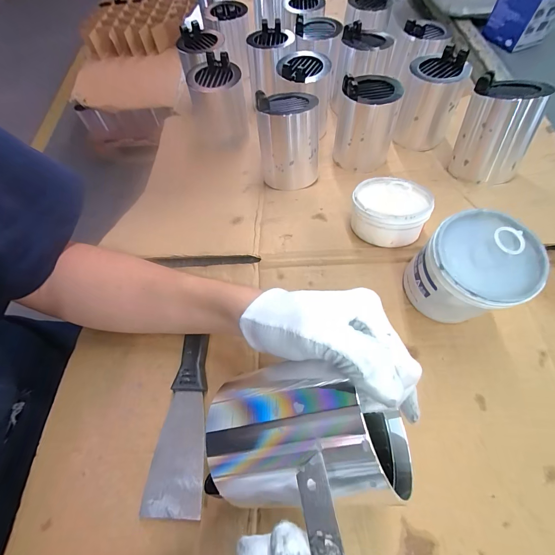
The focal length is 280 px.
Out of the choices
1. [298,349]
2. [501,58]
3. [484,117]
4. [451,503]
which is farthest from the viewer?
[501,58]

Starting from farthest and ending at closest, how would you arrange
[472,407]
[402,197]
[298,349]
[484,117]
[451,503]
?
[484,117] → [402,197] → [472,407] → [451,503] → [298,349]

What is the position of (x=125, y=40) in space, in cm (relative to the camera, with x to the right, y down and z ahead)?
(-90.0, -140.0, 166.9)

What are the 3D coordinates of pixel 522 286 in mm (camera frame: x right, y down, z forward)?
(191, 7, 220)

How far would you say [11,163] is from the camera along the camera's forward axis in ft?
0.759

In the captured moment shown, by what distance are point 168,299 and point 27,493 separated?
20.8 centimetres

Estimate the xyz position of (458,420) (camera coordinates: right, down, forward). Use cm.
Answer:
(15.8, 12.4, 24.6)

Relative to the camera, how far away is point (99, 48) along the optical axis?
167.8cm

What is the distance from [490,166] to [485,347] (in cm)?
28.6

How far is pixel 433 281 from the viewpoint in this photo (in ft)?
0.793

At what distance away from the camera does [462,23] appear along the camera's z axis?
66.1 centimetres

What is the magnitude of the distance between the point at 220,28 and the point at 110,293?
602mm

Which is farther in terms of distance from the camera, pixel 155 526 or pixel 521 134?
pixel 521 134

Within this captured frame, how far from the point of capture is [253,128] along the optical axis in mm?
575

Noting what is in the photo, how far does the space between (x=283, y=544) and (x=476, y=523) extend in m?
0.176

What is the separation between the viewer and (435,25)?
0.495 meters

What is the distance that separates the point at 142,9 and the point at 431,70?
220.5cm

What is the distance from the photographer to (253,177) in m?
0.476

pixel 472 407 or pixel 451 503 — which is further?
pixel 472 407

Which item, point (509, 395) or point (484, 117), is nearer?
point (509, 395)

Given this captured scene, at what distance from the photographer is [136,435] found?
0.254 metres

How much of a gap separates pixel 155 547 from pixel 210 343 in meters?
0.159

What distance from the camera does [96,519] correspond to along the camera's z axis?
0.226m
